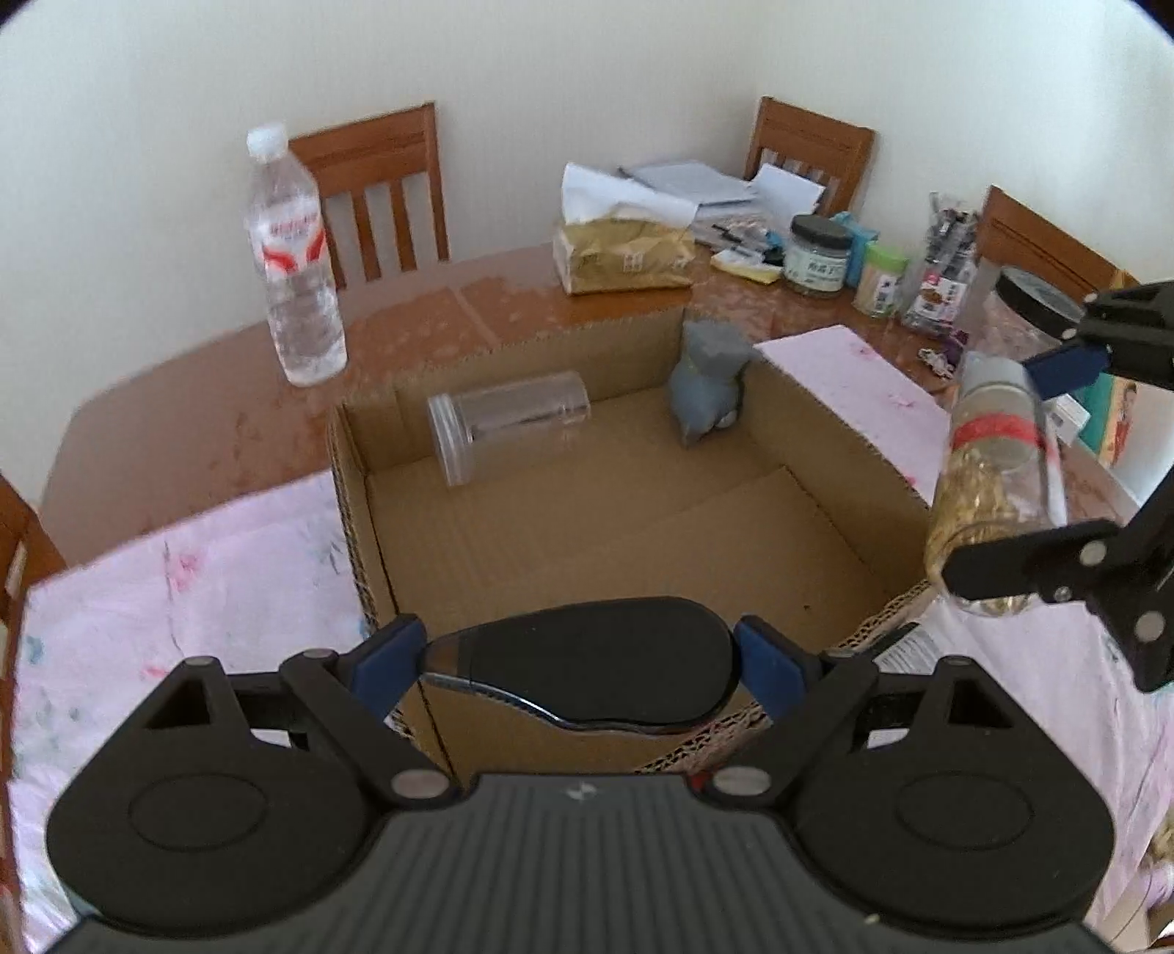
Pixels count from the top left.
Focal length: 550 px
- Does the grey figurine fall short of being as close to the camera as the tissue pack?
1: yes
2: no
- 2: no
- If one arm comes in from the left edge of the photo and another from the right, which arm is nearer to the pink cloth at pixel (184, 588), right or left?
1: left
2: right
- 1: left
